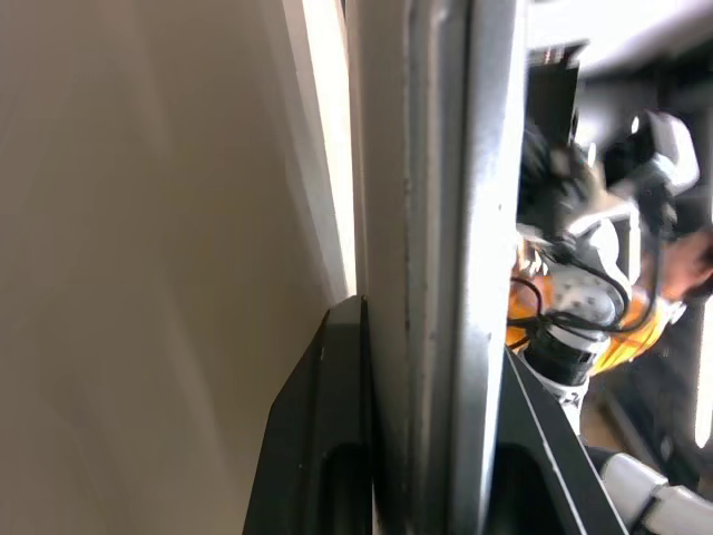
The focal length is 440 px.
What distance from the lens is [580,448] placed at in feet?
0.21

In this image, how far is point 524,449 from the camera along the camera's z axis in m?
0.06

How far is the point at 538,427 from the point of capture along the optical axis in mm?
65

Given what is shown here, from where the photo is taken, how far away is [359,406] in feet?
0.21

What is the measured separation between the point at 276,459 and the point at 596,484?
44mm

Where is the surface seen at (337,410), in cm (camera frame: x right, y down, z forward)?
(-0.3, 2.1, 6.3)

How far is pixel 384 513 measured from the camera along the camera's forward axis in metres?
0.07

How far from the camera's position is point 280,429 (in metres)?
0.06

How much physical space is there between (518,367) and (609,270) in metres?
0.33

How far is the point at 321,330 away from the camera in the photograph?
77 millimetres

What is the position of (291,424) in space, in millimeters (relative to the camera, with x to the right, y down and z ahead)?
(-10, 23, 63)

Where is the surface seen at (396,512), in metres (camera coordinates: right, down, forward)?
(0.006, 0.036, 0.063)

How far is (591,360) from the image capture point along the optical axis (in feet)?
1.29

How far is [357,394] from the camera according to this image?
6.5 centimetres
